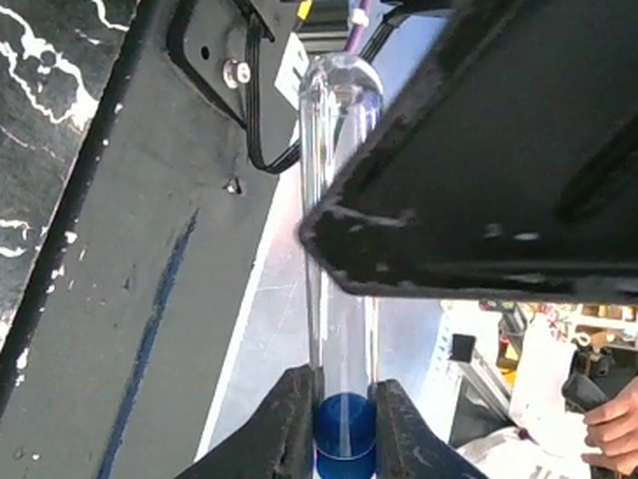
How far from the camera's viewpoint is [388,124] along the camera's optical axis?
8.8cm

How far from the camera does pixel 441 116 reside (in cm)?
8.5

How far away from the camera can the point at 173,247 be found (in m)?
0.318

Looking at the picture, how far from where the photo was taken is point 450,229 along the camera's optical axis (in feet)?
0.287

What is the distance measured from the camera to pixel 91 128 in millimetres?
280

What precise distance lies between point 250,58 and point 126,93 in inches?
3.15

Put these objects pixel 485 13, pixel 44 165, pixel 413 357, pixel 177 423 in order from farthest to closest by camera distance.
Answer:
pixel 413 357
pixel 177 423
pixel 44 165
pixel 485 13

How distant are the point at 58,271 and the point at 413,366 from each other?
41.0 centimetres

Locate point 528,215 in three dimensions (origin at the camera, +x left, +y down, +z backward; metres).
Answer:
(-0.026, -0.003, -0.082)

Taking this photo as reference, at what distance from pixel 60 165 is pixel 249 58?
0.397 ft

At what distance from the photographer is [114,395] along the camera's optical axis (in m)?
0.291

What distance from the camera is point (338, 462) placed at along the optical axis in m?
0.126

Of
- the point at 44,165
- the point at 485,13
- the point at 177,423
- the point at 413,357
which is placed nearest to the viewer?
the point at 485,13

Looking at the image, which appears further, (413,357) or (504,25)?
(413,357)

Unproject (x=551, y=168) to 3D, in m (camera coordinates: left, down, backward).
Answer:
(-0.027, -0.008, -0.080)

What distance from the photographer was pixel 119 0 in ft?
0.929

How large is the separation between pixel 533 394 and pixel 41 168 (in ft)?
2.658

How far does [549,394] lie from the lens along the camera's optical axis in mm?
925

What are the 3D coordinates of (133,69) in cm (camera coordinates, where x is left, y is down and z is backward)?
(7.6, -6.9, -29.1)

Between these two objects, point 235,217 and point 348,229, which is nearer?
point 348,229

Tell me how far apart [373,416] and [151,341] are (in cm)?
20.2

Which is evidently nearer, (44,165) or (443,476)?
(443,476)

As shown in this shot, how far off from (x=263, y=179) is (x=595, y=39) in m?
0.307
